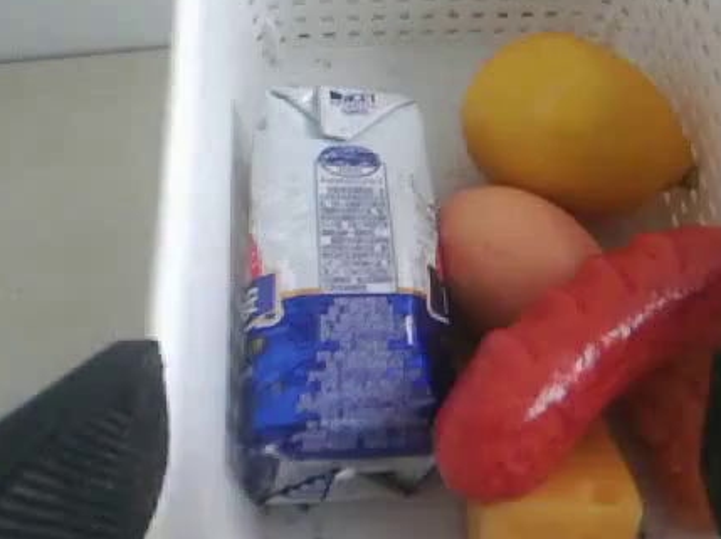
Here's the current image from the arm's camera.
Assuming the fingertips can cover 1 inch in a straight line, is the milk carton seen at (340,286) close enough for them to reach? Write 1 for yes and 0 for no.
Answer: 0
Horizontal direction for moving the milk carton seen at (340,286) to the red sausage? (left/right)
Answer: right
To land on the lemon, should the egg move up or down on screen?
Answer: up
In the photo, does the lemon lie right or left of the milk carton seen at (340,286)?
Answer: right
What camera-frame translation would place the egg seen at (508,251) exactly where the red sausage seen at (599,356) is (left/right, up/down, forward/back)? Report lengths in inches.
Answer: right by 0.6 inches; down by 0.7 inches; back by 1.6 inches
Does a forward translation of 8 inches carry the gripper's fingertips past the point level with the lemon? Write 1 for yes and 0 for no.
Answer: 1
